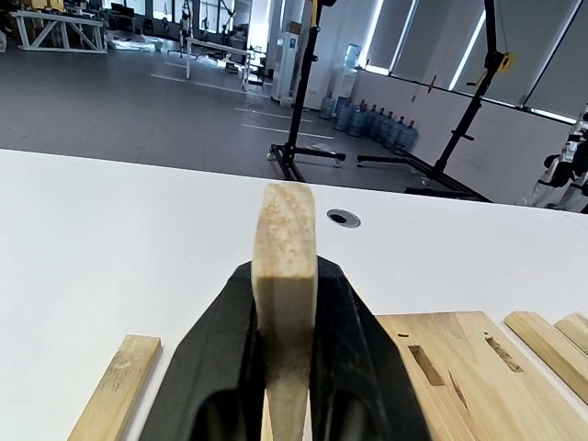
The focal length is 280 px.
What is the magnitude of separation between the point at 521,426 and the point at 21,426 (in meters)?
0.328

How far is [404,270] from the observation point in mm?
374

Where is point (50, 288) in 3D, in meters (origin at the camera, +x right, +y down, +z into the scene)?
(-0.211, 0.041, 0.241)

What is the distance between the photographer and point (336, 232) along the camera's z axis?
1.374 ft

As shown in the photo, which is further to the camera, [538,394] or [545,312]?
[545,312]

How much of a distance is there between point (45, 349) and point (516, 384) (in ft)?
1.201

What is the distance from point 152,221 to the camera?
349 millimetres

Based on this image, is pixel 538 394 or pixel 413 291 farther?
pixel 413 291

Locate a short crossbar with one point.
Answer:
(283, 277)

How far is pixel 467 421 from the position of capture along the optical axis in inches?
7.64

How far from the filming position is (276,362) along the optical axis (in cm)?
6.7

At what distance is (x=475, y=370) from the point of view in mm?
231

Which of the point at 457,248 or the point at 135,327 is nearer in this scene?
the point at 135,327

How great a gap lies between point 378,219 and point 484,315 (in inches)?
9.08

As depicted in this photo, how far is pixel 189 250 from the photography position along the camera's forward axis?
12.59 inches

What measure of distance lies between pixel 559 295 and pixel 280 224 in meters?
0.525

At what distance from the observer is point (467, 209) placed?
609mm

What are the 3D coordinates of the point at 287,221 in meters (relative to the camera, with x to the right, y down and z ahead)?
(-0.002, -0.005, 0.065)
